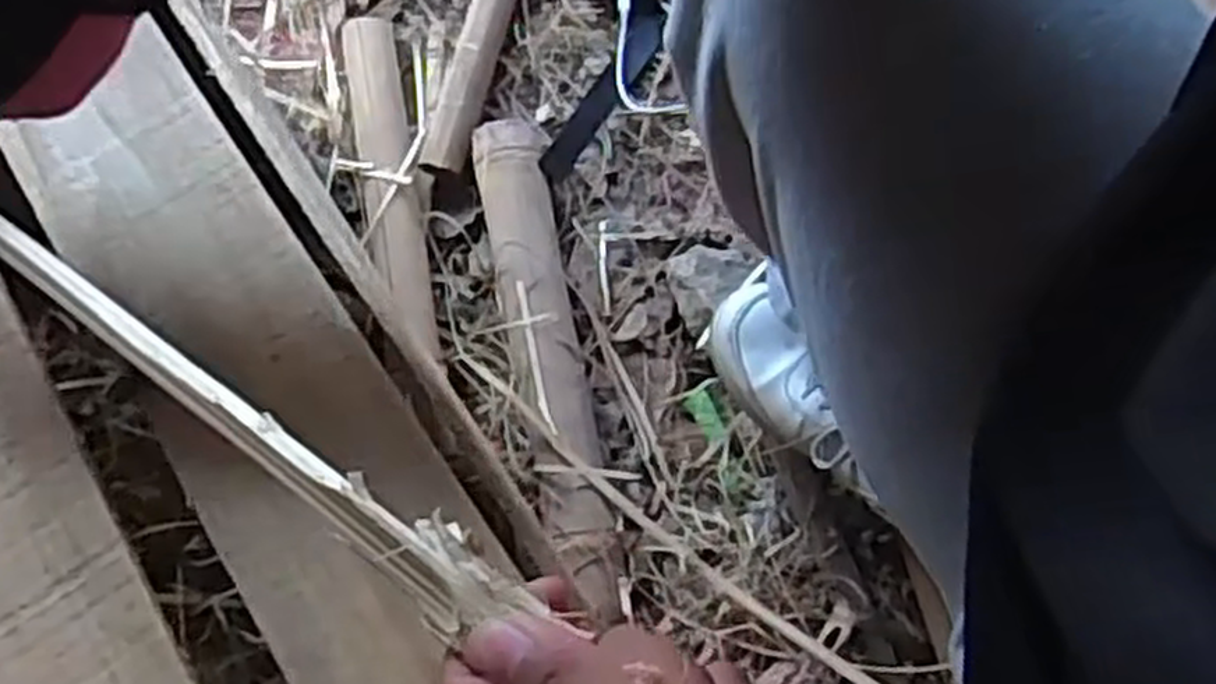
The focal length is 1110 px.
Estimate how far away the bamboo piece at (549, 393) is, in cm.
84.8
